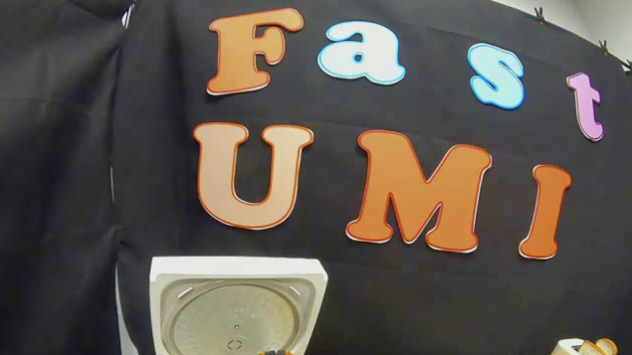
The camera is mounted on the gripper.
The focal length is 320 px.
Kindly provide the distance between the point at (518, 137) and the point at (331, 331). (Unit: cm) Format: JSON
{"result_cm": 79.2}
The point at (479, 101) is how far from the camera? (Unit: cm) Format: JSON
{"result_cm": 75.9}
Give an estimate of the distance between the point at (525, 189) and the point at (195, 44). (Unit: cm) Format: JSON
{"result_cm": 102.1}
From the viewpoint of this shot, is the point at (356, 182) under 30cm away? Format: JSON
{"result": false}
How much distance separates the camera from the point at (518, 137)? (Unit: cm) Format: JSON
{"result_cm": 74.5}
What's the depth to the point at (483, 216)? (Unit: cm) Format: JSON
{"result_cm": 74.1}
